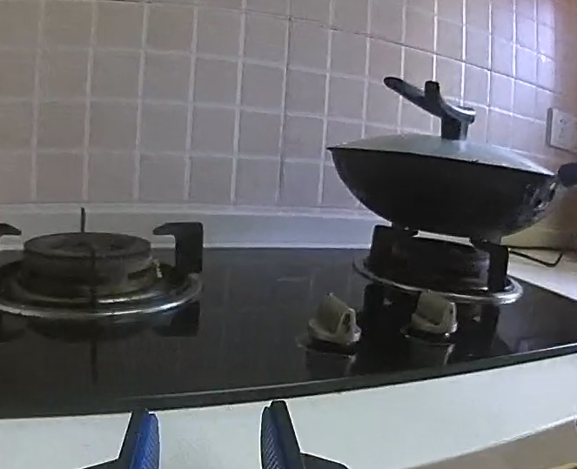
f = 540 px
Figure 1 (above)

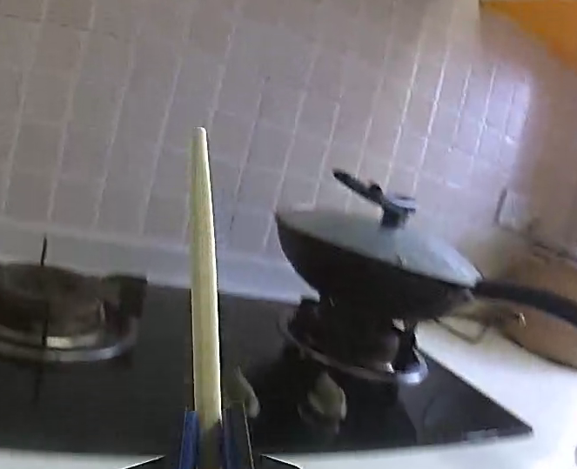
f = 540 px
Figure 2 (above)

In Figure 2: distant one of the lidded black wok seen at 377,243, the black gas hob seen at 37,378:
The lidded black wok
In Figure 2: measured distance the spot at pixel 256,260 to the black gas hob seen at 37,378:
61.2 centimetres
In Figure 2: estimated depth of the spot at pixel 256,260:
101.4 centimetres
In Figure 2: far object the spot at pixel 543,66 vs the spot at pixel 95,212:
The spot at pixel 543,66
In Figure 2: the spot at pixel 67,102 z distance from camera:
78.9 centimetres
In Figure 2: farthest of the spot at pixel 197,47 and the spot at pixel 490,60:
The spot at pixel 490,60
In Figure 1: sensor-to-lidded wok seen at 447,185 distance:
55.5 centimetres
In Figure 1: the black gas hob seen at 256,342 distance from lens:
39.6 centimetres
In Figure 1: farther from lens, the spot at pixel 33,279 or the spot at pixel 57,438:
The spot at pixel 33,279
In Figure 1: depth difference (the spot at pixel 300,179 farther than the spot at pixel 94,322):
52.7 centimetres
